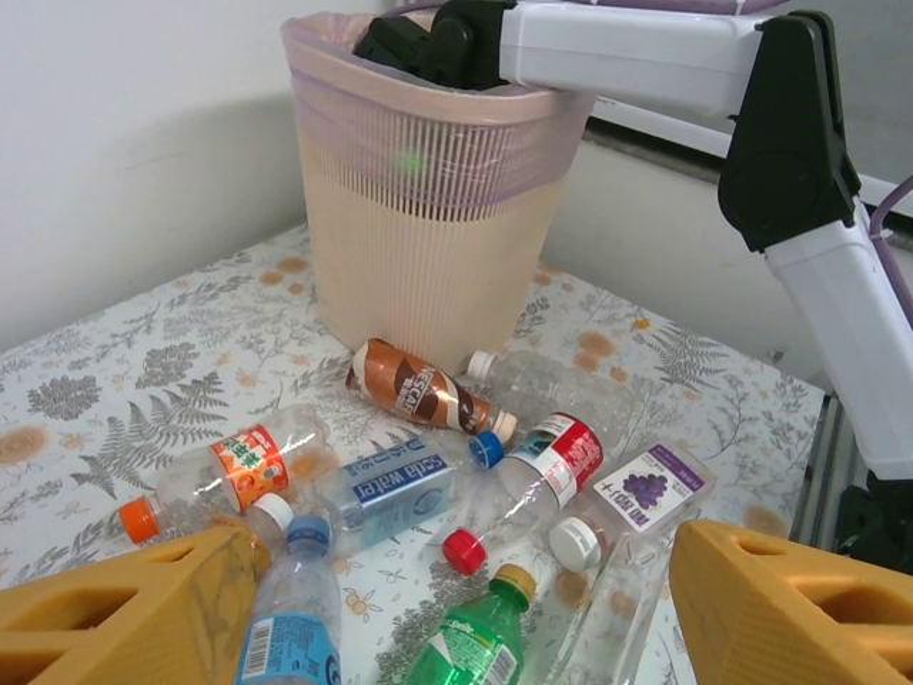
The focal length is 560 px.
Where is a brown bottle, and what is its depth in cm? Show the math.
Position in the image: (421, 388)
Opposite edges: (352, 358), (508, 436)
Size in the image = √((508 - 352)² + (436 - 358)²) = 174 px
Physical size ≈ 16.1 cm
Distance from the camera = focal length × physical size / size in the image = 560 × 16.1 / 174 = 51.8 cm
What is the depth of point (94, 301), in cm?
66.6
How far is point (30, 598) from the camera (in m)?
0.069
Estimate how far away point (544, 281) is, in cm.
78.1
